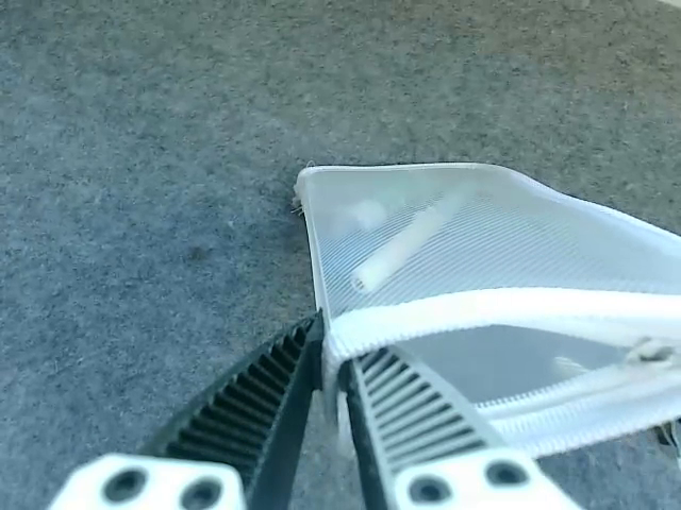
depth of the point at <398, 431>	0.093 metres
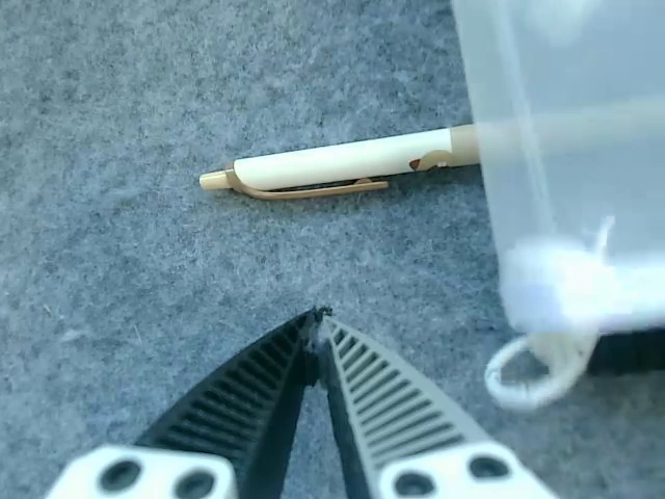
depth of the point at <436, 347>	0.132 metres
